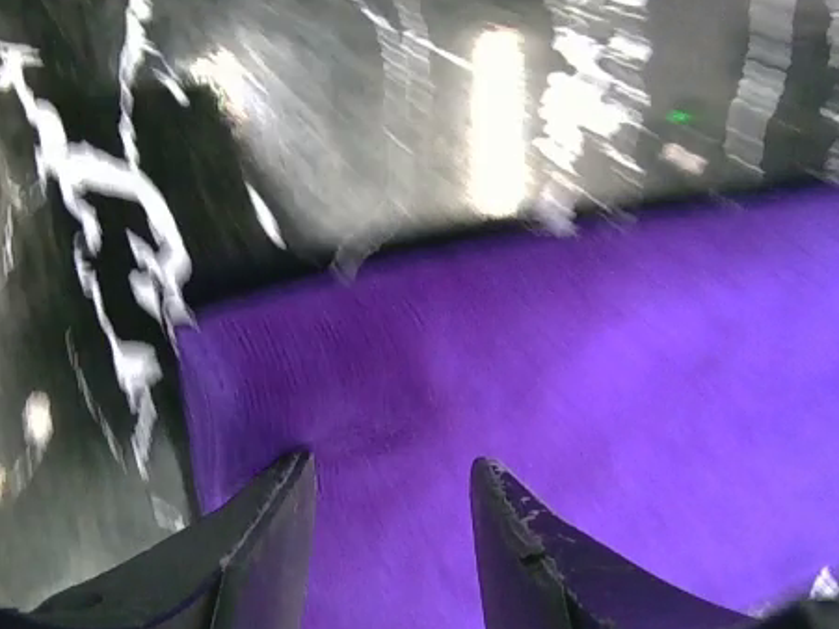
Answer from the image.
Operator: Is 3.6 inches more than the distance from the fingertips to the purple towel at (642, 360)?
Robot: Yes
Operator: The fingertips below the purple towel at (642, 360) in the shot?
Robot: Yes
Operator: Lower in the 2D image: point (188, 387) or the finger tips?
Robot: The finger tips
